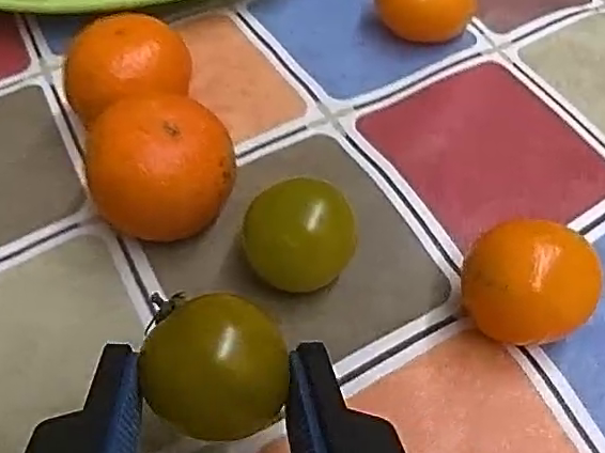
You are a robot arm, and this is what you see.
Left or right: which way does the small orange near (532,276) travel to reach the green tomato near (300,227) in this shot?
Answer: left
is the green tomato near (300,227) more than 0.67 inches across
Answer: yes
